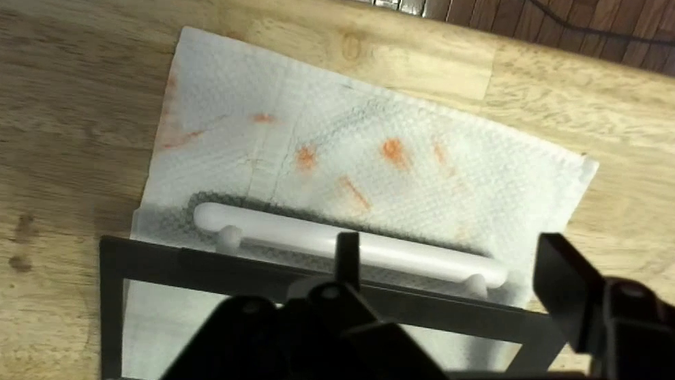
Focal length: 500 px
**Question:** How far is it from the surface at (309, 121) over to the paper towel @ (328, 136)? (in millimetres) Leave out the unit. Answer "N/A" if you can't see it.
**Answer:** 14

